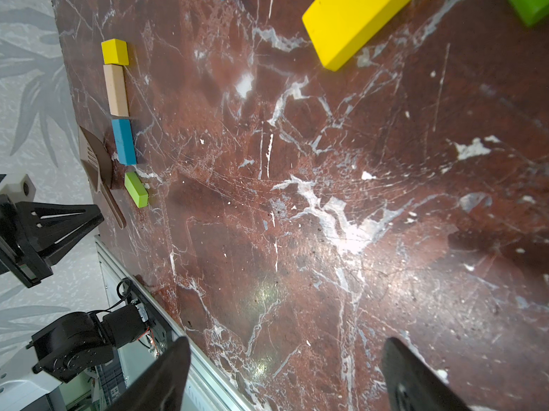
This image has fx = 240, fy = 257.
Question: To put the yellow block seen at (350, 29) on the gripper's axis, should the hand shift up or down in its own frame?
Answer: up

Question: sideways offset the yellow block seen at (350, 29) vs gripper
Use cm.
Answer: 3 right

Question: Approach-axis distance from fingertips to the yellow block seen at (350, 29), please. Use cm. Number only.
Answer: 8

